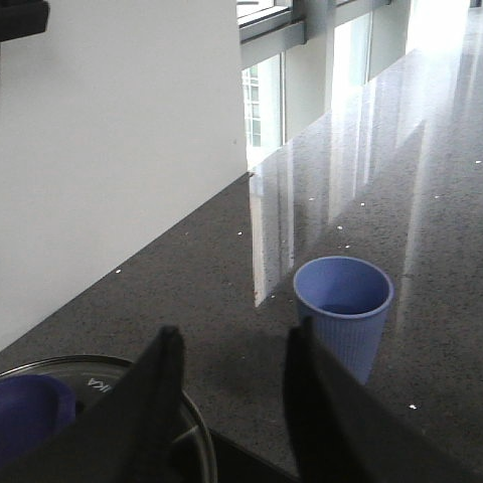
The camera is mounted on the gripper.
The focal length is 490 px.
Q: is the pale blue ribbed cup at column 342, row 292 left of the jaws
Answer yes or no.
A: no
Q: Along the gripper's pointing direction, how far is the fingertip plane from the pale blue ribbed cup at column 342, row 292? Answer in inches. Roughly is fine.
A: Still 12 in.
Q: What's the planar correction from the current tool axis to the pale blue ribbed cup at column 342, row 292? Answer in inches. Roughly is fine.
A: It's 4 in to the right and 6 in down.
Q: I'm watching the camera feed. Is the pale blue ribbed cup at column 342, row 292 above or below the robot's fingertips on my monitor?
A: In the picture, the pale blue ribbed cup at column 342, row 292 is above the robot's fingertips.
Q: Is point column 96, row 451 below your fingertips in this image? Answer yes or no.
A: Yes.
